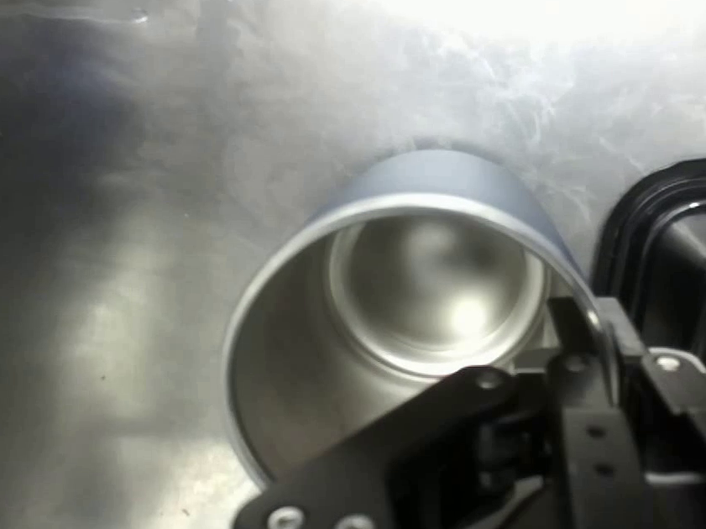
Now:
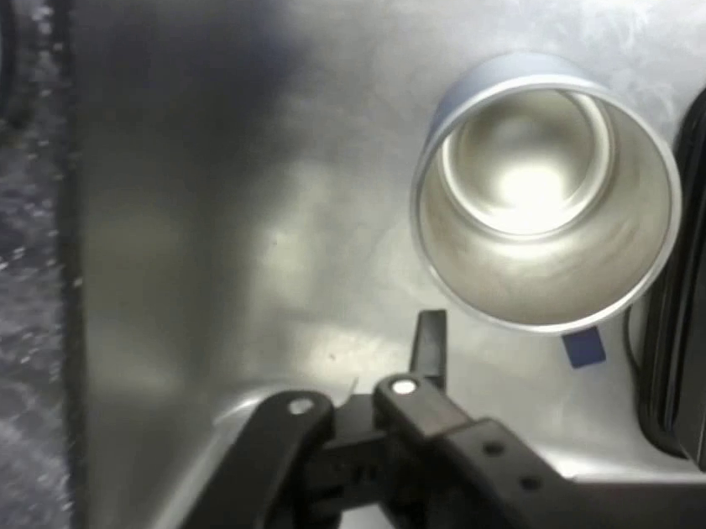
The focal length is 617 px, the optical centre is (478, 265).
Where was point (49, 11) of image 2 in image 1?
out of view
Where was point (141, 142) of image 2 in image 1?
out of view
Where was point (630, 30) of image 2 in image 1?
[535, 123]
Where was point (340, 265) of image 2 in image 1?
[192, 399]
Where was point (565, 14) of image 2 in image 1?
[457, 105]
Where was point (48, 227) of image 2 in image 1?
out of view
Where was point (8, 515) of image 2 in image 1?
out of view
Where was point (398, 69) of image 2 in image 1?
[255, 166]
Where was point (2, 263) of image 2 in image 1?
out of view
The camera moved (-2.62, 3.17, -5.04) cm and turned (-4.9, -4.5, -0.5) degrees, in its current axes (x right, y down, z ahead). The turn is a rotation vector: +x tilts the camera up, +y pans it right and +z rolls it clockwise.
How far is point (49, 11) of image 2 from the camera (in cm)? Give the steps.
Match in image 1: out of view, so can't triangulate
Depth by eye ≈ 16.1 cm
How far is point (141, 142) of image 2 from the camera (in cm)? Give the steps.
Match in image 1: out of view, so can't triangulate
Depth by eye ≈ 24.4 cm
